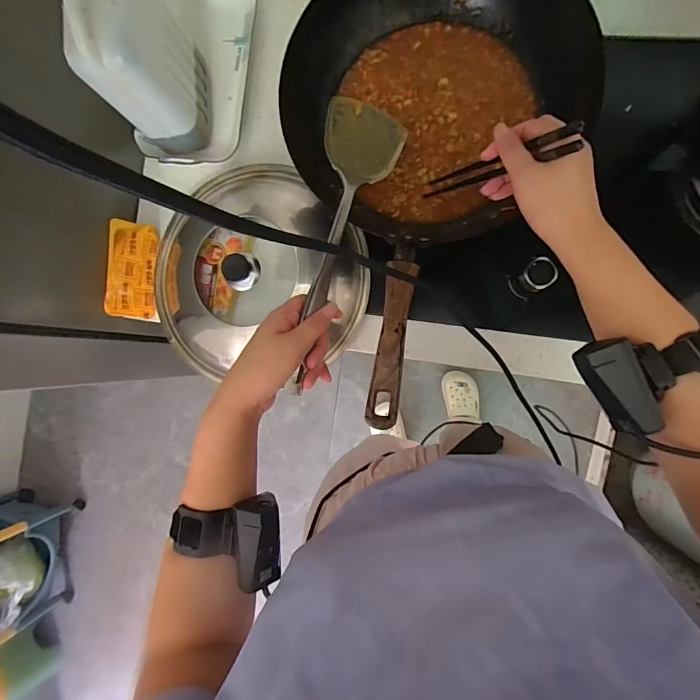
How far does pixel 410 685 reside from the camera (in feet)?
0.67

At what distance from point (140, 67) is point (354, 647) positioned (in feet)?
2.05

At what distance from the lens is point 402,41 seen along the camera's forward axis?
0.51 m

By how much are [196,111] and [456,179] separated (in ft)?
1.28

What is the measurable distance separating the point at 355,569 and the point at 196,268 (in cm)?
49.2

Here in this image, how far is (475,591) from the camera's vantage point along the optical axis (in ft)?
0.80

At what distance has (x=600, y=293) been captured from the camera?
1.031 ft

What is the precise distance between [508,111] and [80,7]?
500 mm

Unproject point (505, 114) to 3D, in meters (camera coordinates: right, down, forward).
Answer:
(0.193, -0.291, 0.491)

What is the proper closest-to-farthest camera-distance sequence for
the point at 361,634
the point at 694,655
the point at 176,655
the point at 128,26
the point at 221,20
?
the point at 694,655
the point at 361,634
the point at 176,655
the point at 128,26
the point at 221,20

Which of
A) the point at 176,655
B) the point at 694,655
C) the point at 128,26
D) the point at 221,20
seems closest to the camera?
the point at 694,655

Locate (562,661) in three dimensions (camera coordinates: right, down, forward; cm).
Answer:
(10.6, 15.5, 19.8)

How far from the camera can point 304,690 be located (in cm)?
21.6

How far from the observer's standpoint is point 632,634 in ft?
0.65

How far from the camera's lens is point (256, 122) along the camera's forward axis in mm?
637

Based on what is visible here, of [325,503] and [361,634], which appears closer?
[361,634]

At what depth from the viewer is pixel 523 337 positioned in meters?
0.57

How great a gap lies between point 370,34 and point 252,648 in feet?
2.13

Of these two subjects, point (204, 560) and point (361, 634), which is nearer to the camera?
point (361, 634)

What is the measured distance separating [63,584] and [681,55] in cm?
251.4

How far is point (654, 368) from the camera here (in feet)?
0.92

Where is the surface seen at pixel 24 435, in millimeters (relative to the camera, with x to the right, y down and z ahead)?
(-1538, 405, 1878)

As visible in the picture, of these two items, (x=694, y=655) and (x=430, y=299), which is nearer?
(x=694, y=655)
